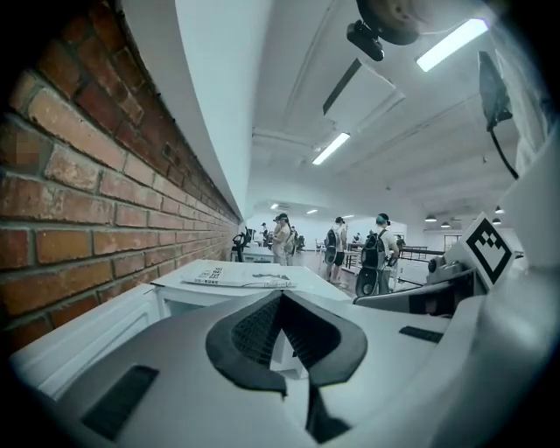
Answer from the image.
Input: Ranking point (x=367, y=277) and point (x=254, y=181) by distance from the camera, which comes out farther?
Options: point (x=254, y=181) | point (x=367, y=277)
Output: point (x=254, y=181)
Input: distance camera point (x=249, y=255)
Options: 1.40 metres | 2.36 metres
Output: 2.36 metres
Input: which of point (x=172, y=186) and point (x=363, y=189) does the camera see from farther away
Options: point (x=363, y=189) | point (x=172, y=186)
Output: point (x=363, y=189)
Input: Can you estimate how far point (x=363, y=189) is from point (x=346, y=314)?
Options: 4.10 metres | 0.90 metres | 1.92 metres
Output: 4.10 metres
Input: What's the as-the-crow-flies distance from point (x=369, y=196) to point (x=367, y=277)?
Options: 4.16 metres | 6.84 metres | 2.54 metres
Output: 2.54 metres
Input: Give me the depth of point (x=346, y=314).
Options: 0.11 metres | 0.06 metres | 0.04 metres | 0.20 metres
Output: 0.06 metres
